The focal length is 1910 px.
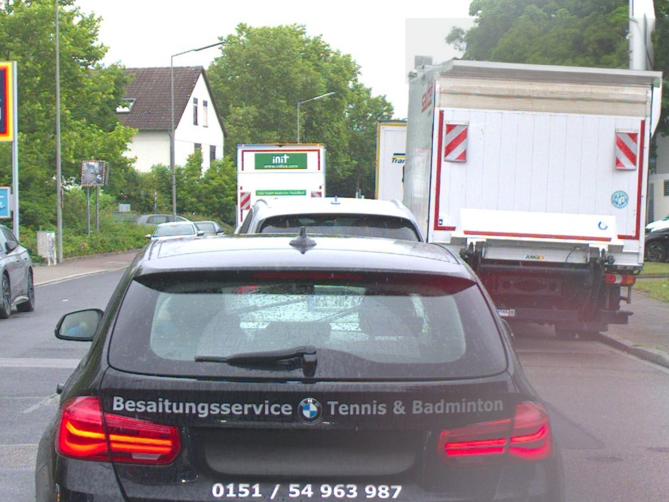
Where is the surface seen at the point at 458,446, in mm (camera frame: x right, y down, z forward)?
(372, 581, 5732)

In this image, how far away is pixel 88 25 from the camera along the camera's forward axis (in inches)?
2784

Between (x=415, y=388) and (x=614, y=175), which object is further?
(x=614, y=175)

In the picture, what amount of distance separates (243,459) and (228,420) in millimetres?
129

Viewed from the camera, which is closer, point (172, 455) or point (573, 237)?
point (172, 455)

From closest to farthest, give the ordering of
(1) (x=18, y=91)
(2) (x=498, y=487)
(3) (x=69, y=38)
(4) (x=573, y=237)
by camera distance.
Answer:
(2) (x=498, y=487)
(4) (x=573, y=237)
(1) (x=18, y=91)
(3) (x=69, y=38)

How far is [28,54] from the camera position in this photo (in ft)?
235

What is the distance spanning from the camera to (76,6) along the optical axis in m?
68.3

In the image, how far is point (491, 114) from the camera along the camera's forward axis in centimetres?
2234

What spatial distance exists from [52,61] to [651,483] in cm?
6105

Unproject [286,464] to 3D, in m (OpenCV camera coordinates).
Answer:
(-0.14, 0.64, 5.73)

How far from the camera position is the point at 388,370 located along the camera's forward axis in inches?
252

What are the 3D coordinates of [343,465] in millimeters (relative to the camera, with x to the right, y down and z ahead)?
(27, 640, 5744)

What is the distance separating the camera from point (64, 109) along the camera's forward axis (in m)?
69.7

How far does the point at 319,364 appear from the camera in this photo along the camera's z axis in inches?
251

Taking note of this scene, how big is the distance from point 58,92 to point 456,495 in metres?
66.2

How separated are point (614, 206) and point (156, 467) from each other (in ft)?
56.1

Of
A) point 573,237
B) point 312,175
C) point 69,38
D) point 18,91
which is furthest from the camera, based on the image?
point 69,38

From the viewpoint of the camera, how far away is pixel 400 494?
5.74 metres

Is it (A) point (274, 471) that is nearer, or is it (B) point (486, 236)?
(A) point (274, 471)

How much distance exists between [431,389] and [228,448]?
25.0 inches

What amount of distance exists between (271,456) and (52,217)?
6075 centimetres

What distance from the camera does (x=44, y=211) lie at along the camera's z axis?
65028mm
